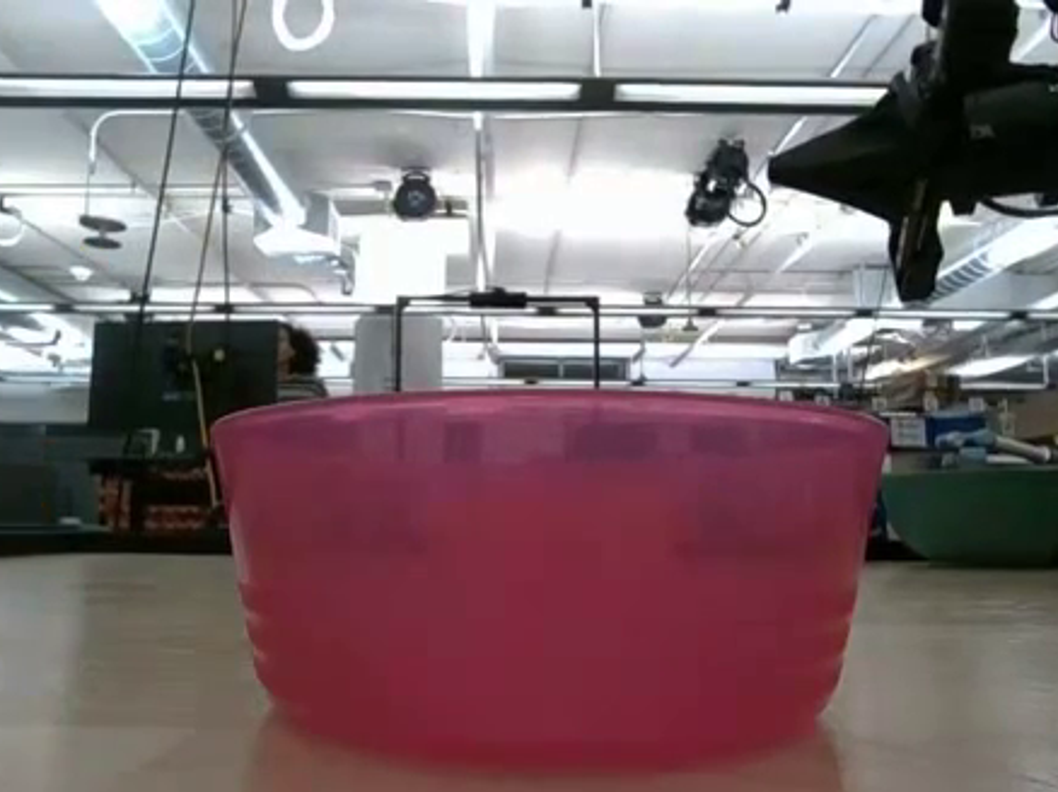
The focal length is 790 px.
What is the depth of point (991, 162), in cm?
40.4
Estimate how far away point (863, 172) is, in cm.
42.4
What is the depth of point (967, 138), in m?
0.400
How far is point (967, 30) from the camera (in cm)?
35.1
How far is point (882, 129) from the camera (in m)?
0.430
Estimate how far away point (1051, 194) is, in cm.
41.2
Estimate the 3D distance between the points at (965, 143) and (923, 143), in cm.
1.9
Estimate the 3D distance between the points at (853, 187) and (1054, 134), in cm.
9.2
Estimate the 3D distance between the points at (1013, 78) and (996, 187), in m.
0.059
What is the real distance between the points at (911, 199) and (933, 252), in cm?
3.5
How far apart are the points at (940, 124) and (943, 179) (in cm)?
5.7
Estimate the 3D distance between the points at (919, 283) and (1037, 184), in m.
0.077
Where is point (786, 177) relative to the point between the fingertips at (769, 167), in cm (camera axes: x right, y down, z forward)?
0.8, 0.7, -0.5
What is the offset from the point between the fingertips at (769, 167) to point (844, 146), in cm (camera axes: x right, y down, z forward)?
3.2, -0.3, -2.6
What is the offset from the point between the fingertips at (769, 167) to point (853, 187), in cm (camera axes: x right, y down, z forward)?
4.0, 1.7, -2.0
